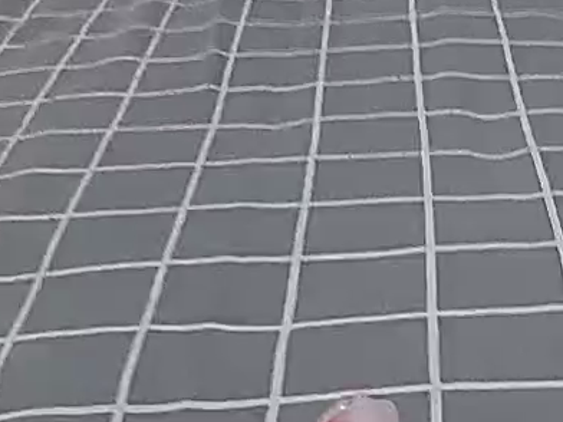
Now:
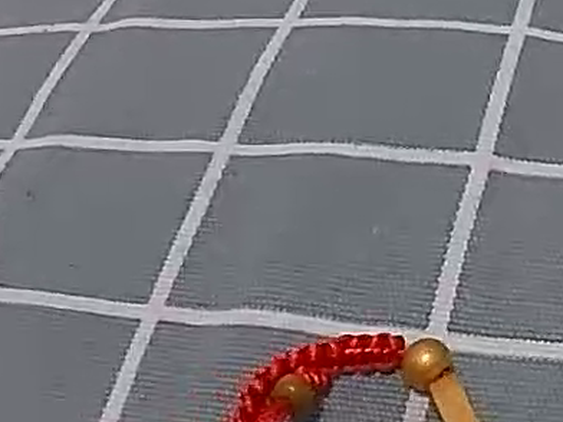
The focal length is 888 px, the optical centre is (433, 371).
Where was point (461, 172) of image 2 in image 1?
[109, 416]
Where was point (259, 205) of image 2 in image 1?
out of view
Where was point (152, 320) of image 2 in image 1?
out of view
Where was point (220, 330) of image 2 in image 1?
out of view
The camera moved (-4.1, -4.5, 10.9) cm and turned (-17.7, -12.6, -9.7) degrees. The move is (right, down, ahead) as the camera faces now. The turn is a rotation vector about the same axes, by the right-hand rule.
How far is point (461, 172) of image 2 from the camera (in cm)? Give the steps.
Same point in image 1: (109, 416)
Lens distortion: too large to triangulate
Depth by eye ≈ 15.8 cm
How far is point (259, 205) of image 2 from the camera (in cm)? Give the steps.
Same point in image 1: out of view, so can't triangulate
Depth by eye ≈ 15.7 cm
